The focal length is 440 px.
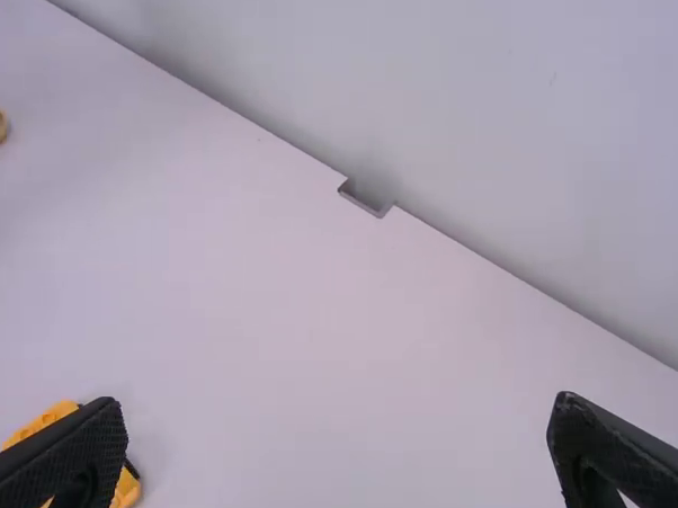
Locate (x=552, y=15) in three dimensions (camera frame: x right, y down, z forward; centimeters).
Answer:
(16.5, -18.5, 34.3)

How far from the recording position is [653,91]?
33.6 cm

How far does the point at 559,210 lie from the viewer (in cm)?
43.9

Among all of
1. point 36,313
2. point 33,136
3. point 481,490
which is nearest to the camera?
point 481,490

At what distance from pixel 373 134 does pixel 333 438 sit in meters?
0.329

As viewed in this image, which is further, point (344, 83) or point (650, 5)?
point (344, 83)

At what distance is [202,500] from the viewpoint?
0.322m

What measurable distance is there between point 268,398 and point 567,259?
1.103 feet

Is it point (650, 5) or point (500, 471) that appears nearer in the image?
point (650, 5)

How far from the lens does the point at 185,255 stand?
0.443 metres

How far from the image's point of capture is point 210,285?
428 millimetres

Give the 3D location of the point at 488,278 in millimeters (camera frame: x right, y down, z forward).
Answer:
(164, 27, 489)

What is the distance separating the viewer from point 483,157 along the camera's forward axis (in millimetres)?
450

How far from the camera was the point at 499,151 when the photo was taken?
1.434 feet

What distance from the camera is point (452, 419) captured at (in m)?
0.389

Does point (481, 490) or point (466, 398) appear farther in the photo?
point (466, 398)

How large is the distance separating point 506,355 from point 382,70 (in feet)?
1.028

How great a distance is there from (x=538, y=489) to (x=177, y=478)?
0.292 meters

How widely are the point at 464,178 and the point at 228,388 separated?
1.048ft

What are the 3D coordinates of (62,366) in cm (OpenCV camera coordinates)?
(-23.0, 9.4, 36.0)

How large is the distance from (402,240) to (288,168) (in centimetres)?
16.5

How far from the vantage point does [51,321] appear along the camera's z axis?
381mm

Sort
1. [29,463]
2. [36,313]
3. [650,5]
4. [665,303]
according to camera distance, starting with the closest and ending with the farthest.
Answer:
1. [29,463]
2. [650,5]
3. [36,313]
4. [665,303]
